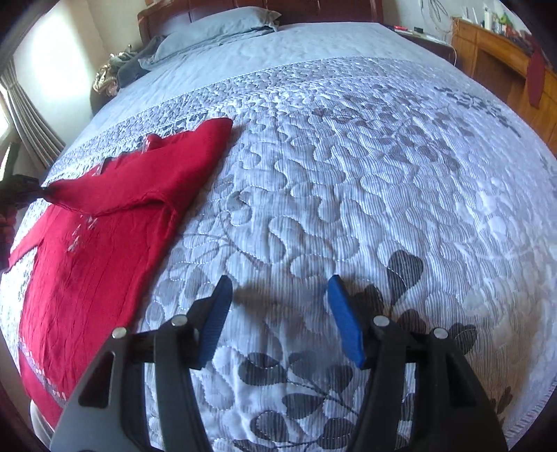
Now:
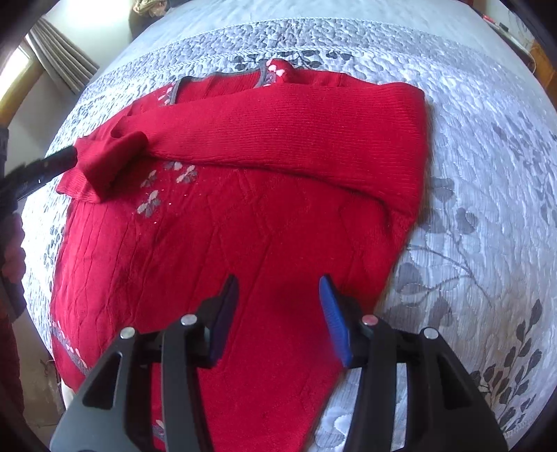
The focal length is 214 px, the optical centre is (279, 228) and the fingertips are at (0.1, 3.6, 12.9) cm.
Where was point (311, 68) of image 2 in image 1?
[175, 134]
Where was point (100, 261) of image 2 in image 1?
[47, 285]
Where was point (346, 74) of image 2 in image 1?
[189, 130]
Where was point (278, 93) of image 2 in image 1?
[142, 159]
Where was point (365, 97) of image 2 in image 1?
[187, 142]
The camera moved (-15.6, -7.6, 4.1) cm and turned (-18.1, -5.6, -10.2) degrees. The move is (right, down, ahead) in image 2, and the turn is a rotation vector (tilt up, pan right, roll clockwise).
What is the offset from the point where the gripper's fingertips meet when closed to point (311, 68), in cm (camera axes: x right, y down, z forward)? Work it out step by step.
In image 1: (175, 134)
Lens distortion: too large to triangulate
Depth by eye ≈ 22.2 cm
Right of the camera ≈ 4.2 cm
Down from the camera ≈ -21.1 cm
Offset = (right, down, depth) - fingertips = (4.2, -21.1, 22.2) - (0.1, 3.6, 12.9) = (4.1, -24.7, 9.3) cm
Between the fingers? no
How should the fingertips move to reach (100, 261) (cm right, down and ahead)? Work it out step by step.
In image 1: (47, 285)
Lens distortion: large, but it has little effect on this depth
With the camera's turn undone = (47, 285) rotated by (18.1, 5.6, 10.2) degrees = (89, 178)
Disparity in y = 178 - 261 = -83 px
Pixels from centre = 178 - 228 = -50 px
Depth = (focal length * move down - pixels from centre * move ahead) / disparity = (214 * (-7.6) - (-50) * 4.1) / (-83) = (-1626.4 - (-205)) / (-83) = -1421.4 / (-83) = 17.1 cm
Right of the camera ≈ -19.6 cm
Down from the camera ≈ 3.6 cm
Offset = (right, down, depth) - fingertips = (-19.6, 3.6, 17.1) - (0.1, 3.6, 12.9) = (-19.7, 0.0, 4.2) cm
Between the fingers? no
